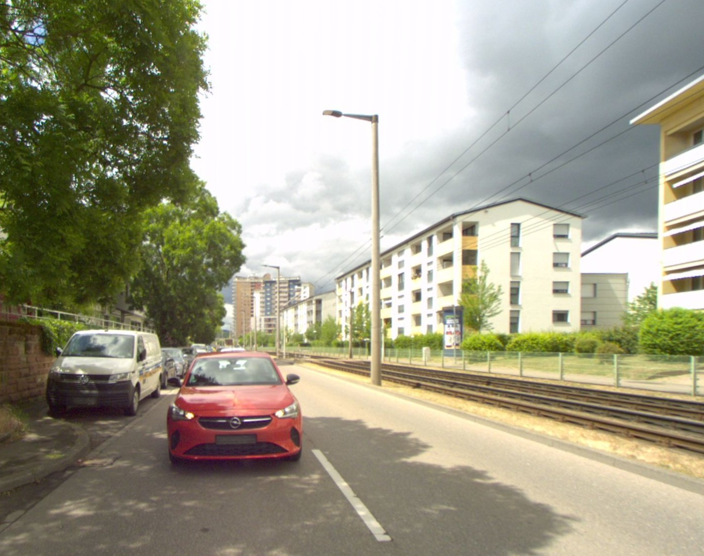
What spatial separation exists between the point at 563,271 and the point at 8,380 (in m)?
49.2

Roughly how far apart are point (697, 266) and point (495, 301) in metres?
18.1

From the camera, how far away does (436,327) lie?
5038 cm

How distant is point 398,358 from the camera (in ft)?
119

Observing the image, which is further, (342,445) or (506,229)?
(506,229)

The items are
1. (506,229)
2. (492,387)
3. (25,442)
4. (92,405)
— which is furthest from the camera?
(506,229)

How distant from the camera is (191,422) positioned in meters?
4.83

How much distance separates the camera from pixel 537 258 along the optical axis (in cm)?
4920

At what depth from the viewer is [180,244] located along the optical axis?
94.3ft

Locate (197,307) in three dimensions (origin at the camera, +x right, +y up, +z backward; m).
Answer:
(-11.68, -2.08, -32.65)

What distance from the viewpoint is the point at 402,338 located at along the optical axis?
5009 centimetres

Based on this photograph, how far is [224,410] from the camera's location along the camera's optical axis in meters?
5.11

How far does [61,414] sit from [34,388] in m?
1.60

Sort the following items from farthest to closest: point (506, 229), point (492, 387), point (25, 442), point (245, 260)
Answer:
point (506, 229) → point (245, 260) → point (492, 387) → point (25, 442)

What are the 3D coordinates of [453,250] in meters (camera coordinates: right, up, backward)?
(8.89, 2.32, -48.22)

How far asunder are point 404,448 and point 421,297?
53471 mm

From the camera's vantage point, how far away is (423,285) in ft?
176

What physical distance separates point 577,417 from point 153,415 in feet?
33.0

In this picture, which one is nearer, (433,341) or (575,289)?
(433,341)

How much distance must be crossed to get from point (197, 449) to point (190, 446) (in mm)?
104

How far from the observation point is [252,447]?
15.7 feet

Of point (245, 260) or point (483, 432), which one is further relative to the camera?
point (245, 260)

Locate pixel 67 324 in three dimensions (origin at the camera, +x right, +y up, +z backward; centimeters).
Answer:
(-904, -135, -1282)
